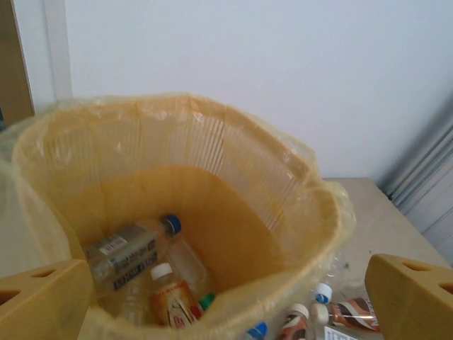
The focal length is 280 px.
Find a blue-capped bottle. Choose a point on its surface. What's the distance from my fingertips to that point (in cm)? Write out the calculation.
Where the fingertips would meet: at (226, 268), depth ≈ 9.4 cm
Blue-capped bottle: at (122, 256), depth ≈ 34.8 cm
Forward = object depth − fingertip depth = 34.8 − 9.4 = 25.4 cm
Right of the fingertips ≈ -13.0 cm
Down from the fingertips ≈ 7.8 cm
Straight-line distance = √(forward² + right² + down²) = √(25.4² + (-13.0)² + 7.8²) = 29.6 cm
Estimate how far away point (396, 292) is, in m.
0.077
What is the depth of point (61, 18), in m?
0.406
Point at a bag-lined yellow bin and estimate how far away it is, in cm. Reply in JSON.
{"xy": [106, 163], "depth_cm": 31.9}
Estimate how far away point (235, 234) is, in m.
0.398
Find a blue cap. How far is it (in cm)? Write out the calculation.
Pixel: (172, 219)
Opposite edges: (168, 215), (178, 232)
Apparent size = √((178 − 168)² + (232 − 215)²) = 20 px
True size ≈ 3.2 cm
Distance = focal length × true size ÷ apparent size = 280 × 3.2 ÷ 20 = 44.8 cm
